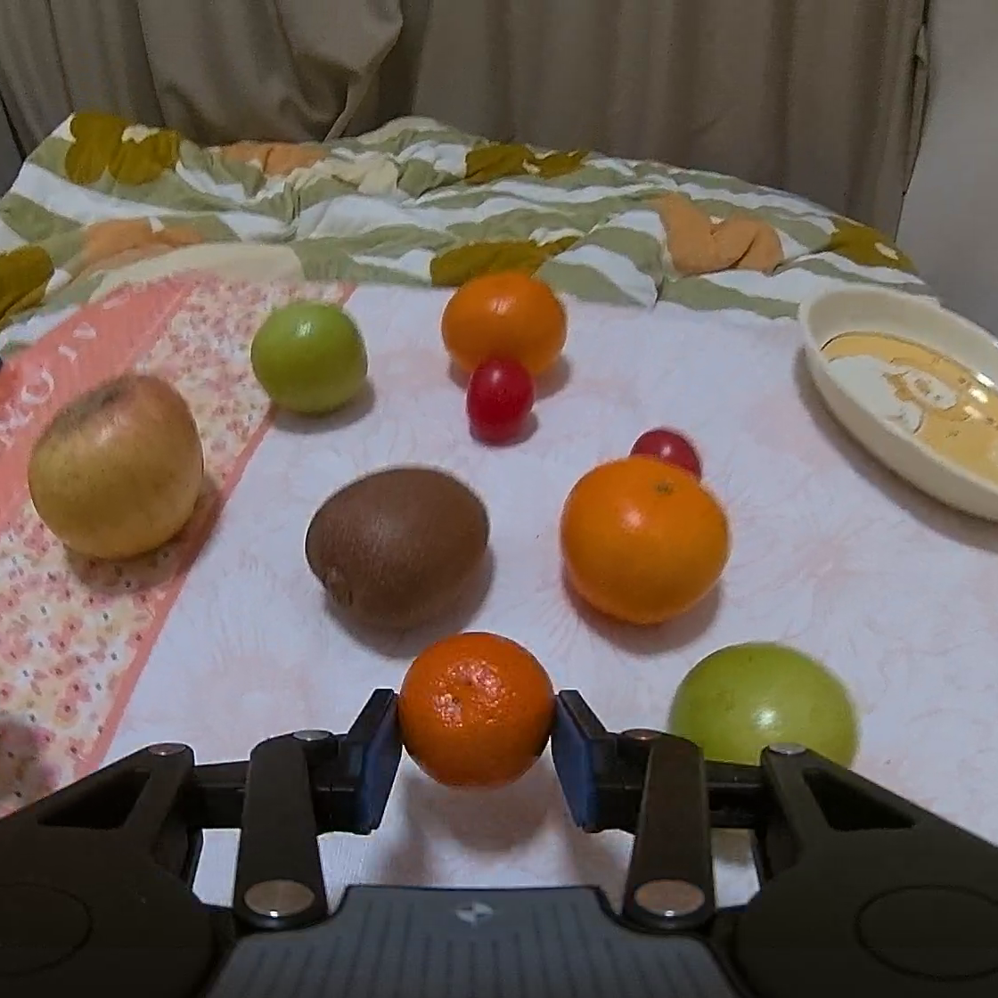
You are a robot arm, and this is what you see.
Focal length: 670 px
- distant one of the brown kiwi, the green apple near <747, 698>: the brown kiwi
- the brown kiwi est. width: 5.7 centimetres
